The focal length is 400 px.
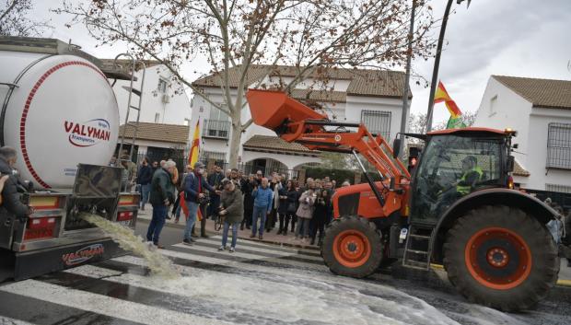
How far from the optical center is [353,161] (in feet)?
77.7

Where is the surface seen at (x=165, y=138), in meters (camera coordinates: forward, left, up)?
(30.94, 9.22, 1.84)

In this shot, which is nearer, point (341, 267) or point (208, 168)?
point (341, 267)

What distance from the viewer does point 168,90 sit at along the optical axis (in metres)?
39.7

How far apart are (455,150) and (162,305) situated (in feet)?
17.0

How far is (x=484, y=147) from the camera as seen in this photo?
264 inches

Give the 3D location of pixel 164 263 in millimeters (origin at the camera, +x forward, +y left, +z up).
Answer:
(6324, 1899, -1588)

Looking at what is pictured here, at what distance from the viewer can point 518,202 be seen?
20.5ft

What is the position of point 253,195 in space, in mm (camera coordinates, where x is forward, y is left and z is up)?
(12508, 985, -1028)

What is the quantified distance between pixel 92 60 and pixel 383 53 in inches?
364

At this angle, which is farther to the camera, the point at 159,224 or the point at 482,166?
the point at 159,224

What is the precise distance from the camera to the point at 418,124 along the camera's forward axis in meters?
42.2

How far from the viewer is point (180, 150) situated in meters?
25.5

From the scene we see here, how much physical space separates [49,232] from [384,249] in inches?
215

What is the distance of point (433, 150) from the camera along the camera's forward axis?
23.0ft

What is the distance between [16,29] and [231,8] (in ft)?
45.9

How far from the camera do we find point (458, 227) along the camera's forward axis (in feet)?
20.8

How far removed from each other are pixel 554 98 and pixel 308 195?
19.3 m

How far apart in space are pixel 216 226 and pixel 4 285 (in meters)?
7.86

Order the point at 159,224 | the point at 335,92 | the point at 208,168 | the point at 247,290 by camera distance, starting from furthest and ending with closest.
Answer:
1. the point at 335,92
2. the point at 208,168
3. the point at 159,224
4. the point at 247,290

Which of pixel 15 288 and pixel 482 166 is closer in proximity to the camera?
pixel 15 288

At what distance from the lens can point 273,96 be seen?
763 centimetres

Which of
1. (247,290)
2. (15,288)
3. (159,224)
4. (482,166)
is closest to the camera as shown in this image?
(15,288)
